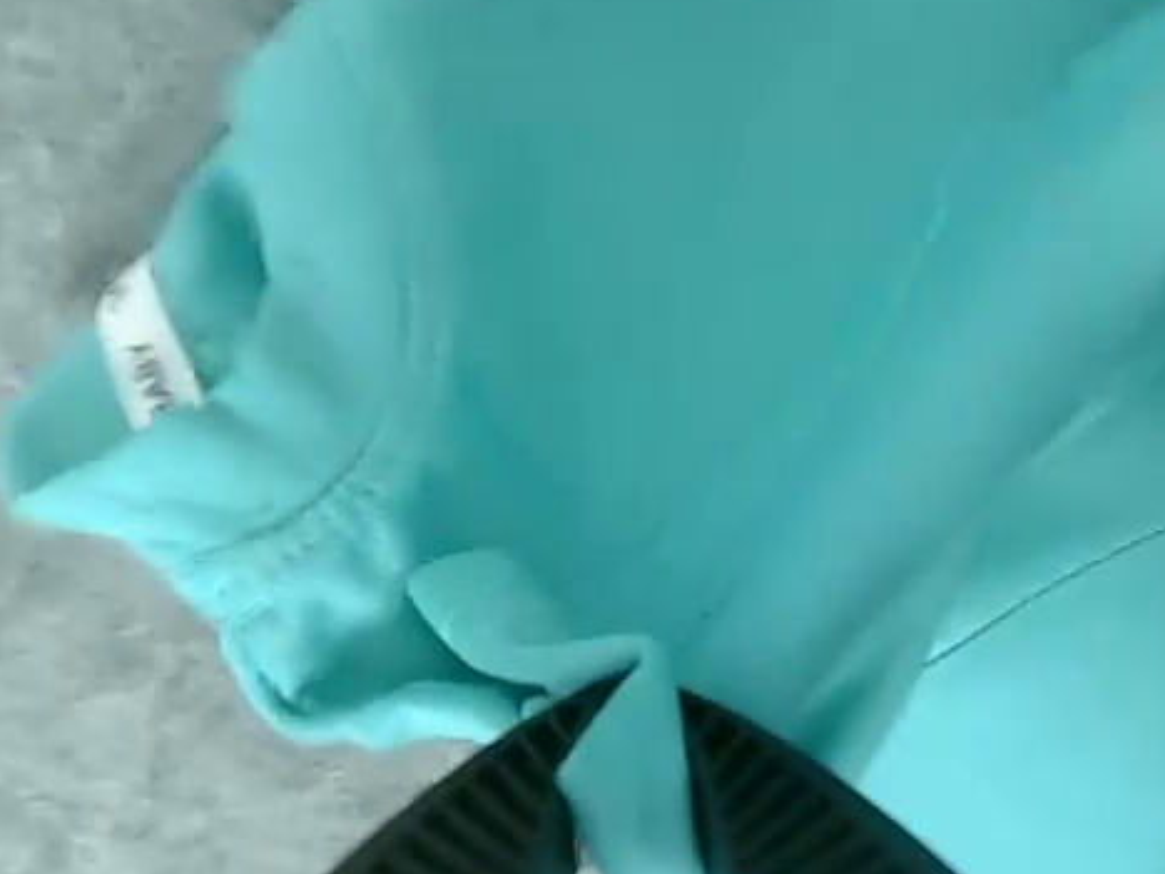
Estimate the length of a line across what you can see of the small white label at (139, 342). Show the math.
True size ≈ 1.0 cm
Endpoints: (106, 356), (173, 330)
Size in pixels = √((173 - 106)² + (356 - 330)²) = 72 px
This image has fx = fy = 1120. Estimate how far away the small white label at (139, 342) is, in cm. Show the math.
Depth = focal length · true size / size in pixels = 1120 · 1.0 / 72 = 15.6 cm
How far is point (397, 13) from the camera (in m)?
0.15
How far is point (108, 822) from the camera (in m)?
0.22
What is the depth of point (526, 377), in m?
0.17
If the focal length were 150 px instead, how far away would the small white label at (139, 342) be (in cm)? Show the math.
Depth = focal length · true size / size in pixels = 150 · 1.0 / 72 = 2.1 cm
